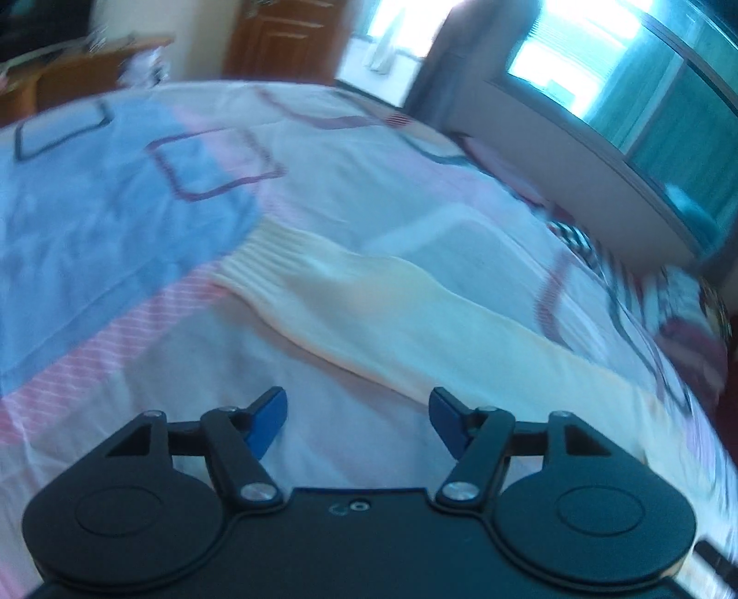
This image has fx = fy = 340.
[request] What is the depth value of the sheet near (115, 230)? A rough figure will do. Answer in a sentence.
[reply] By my estimate, the sheet near (115, 230) is 17 centimeters from the camera.
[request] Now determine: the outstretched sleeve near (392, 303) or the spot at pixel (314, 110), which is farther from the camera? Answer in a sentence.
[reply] Comparing how far the outstretched sleeve near (392, 303) and the spot at pixel (314, 110) are from the camera, the farther is the spot at pixel (314, 110).
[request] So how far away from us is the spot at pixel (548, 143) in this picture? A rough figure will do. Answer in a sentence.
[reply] Along the camera's viewing axis, the spot at pixel (548, 143) is 149 centimeters out.
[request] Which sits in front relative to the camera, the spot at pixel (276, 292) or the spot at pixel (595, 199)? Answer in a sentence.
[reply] Of the spot at pixel (276, 292) and the spot at pixel (595, 199), the shallower in depth is the spot at pixel (276, 292).
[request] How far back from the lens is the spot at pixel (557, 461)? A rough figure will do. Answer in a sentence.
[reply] Seen from the camera, the spot at pixel (557, 461) lies at a depth of 7 centimeters.
